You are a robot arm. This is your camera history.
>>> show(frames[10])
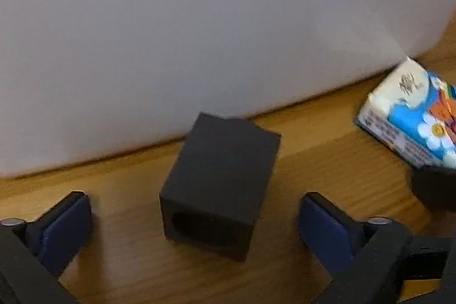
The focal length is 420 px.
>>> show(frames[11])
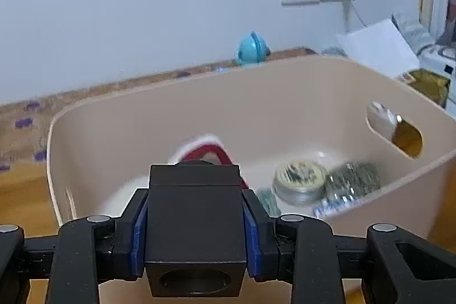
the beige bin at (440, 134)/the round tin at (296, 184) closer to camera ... the beige bin
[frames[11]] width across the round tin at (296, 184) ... 5.0 centimetres
